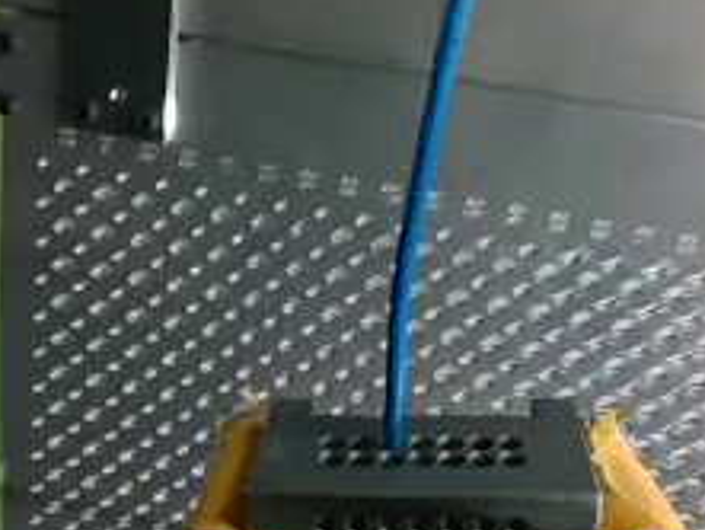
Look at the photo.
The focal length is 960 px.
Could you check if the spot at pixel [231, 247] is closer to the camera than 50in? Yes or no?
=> yes
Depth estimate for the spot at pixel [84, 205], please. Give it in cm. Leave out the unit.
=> 48.8
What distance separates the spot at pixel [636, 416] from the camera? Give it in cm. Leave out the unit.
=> 46.0
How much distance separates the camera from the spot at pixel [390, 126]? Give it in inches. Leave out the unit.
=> 17.7
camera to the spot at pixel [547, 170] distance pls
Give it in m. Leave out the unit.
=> 0.440
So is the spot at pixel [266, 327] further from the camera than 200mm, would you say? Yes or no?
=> yes
